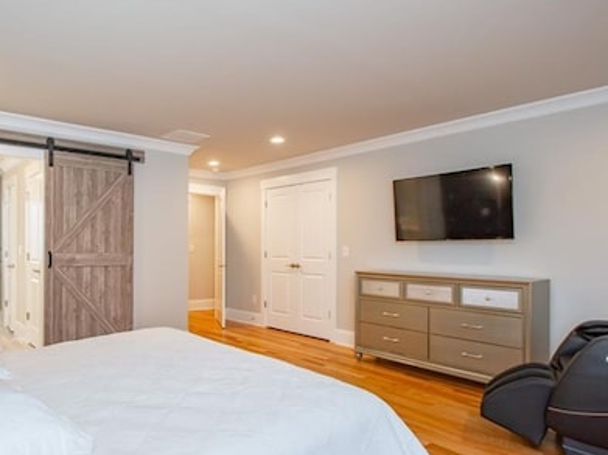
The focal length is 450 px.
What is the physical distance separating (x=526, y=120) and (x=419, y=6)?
2.39 metres

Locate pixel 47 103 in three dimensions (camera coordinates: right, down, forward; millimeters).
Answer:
(-2073, -1007, 3407)

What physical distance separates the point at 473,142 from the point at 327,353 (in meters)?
2.65

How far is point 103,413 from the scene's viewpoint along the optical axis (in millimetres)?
1519

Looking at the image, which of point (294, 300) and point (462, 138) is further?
point (294, 300)

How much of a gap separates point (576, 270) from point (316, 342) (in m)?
2.82

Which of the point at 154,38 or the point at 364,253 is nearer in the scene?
the point at 154,38

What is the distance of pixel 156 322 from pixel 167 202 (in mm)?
1328

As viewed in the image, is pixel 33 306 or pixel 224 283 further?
pixel 224 283

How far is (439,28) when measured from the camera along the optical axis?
8.53 feet

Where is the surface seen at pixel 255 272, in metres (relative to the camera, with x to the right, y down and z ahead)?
(-0.74, 0.68, 6.68)

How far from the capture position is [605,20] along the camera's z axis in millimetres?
2680

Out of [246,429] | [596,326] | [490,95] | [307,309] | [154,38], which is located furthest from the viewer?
[307,309]

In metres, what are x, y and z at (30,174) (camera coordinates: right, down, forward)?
(-3.08, -0.60, 4.70)

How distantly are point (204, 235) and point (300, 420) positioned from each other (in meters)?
6.83

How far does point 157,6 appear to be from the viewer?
2.15 metres

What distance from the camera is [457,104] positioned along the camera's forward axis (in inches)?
159

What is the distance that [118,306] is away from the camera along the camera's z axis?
4382 millimetres

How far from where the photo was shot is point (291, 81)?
3.21 meters

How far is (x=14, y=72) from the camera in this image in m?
2.77

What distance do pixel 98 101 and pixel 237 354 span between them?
7.75 feet

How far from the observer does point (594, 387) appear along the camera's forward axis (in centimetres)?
269

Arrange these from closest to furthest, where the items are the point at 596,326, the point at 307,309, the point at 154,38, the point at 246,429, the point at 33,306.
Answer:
the point at 246,429
the point at 154,38
the point at 596,326
the point at 33,306
the point at 307,309
